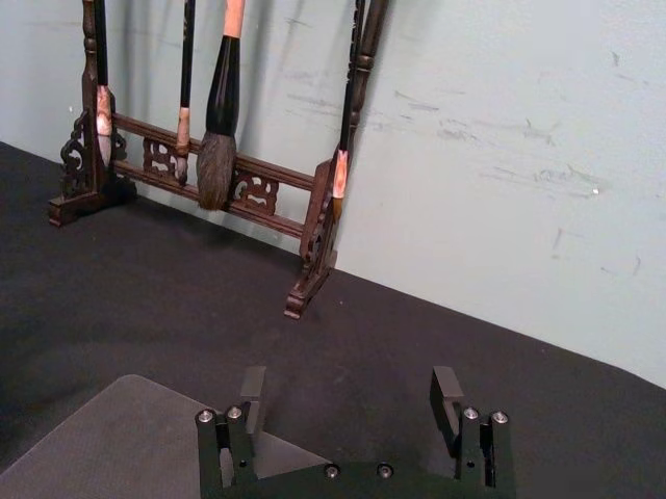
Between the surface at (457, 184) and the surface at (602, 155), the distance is 11 cm.
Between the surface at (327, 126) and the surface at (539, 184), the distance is 19 cm.
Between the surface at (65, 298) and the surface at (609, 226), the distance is 43 cm.
